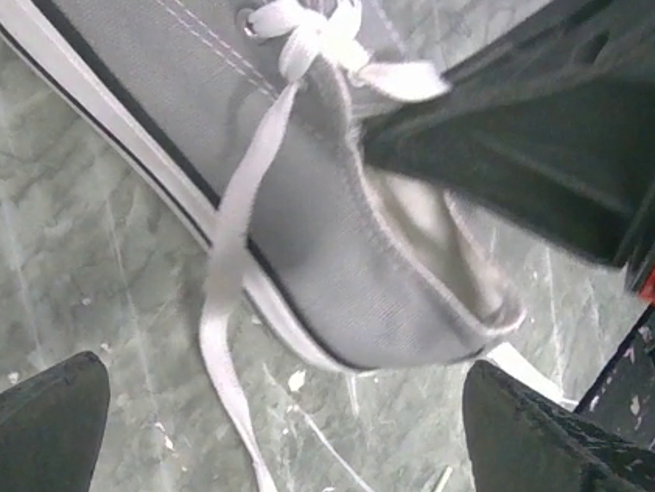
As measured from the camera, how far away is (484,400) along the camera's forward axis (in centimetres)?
12.8

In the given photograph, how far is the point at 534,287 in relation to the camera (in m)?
0.321

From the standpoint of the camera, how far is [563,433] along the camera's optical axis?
0.099m

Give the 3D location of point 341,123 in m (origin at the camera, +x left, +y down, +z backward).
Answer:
(-0.003, -0.031, -0.177)

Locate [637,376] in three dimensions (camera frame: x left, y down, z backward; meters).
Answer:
(-0.175, 0.074, -0.379)

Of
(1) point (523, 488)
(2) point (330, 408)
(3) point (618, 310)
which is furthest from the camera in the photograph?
(3) point (618, 310)

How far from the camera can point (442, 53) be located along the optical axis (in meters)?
0.279

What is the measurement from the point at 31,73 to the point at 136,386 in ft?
0.311

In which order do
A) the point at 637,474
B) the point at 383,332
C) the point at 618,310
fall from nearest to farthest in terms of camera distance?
the point at 637,474 → the point at 383,332 → the point at 618,310

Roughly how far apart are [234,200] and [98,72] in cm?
4.7

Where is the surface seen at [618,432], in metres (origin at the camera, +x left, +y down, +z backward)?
(-0.162, 0.104, -0.372)

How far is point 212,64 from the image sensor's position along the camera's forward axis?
0.169 meters

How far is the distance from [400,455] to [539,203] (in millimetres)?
132

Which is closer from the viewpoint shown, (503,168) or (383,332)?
(503,168)

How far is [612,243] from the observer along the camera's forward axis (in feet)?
0.596

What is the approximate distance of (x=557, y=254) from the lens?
1.086 ft

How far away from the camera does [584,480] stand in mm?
83

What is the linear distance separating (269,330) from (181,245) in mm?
45

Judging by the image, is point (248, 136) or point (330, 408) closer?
point (248, 136)

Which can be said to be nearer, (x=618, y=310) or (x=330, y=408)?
(x=330, y=408)

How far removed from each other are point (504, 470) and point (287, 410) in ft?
0.432

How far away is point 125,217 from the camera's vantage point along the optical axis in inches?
7.89

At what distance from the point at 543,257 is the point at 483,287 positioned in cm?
13.9
